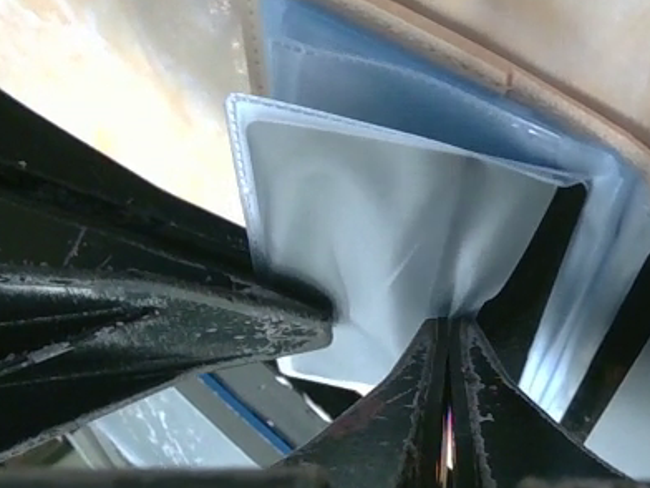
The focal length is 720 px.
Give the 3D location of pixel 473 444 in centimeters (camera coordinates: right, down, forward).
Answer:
(1.7, 2.3, 8.1)

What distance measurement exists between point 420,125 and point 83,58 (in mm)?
152

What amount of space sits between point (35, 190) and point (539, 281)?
85 millimetres

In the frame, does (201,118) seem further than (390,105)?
Yes

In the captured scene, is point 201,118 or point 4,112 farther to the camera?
point 201,118

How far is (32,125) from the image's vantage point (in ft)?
0.421

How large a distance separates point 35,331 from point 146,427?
18.01 inches

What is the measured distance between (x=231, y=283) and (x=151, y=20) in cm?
8.3

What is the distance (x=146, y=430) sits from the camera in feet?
1.898

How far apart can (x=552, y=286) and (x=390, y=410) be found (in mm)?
44

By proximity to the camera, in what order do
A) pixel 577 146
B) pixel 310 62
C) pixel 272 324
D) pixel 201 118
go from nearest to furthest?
pixel 577 146
pixel 310 62
pixel 272 324
pixel 201 118

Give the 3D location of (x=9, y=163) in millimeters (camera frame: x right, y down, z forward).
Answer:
(-47, -12, 122)

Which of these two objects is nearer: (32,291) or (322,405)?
(32,291)

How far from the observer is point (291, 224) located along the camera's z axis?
13.1 cm

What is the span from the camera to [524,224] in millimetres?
113

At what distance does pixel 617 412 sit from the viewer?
0.414 feet

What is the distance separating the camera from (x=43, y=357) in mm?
138

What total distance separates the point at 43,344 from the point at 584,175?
0.319ft

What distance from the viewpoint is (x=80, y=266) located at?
12.1cm

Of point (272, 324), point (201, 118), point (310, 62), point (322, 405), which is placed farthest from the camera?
point (322, 405)

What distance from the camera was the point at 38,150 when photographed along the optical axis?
0.126 m

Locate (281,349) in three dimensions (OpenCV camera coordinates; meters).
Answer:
(-0.008, 0.022, 0.155)

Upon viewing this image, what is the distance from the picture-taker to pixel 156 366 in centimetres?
15.4
